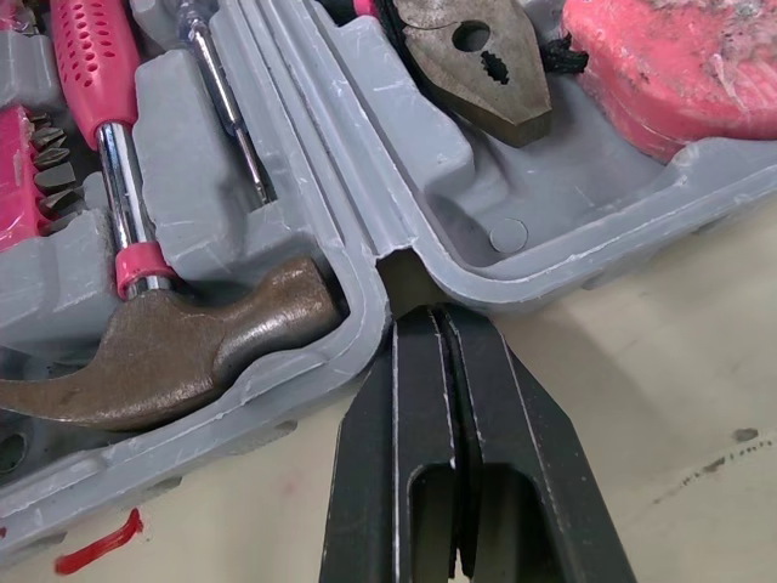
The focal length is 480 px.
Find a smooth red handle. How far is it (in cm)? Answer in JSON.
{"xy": [98, 60], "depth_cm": 12.8}
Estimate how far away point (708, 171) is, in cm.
8.1
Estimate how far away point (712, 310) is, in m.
0.09
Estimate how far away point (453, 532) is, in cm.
6.1
